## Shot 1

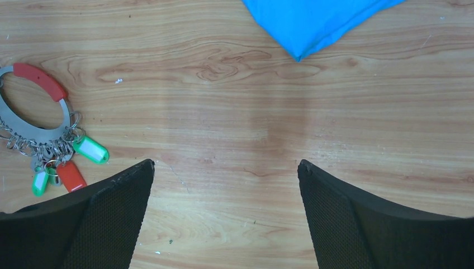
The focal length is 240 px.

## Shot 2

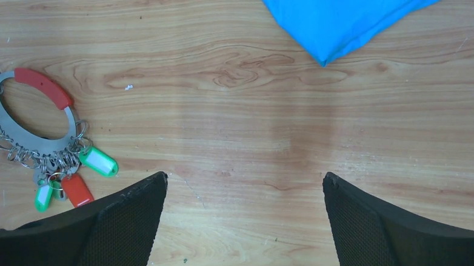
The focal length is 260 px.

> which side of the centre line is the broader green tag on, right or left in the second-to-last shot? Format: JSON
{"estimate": "left"}
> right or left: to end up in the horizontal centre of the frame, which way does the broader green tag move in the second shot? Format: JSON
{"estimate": "right"}
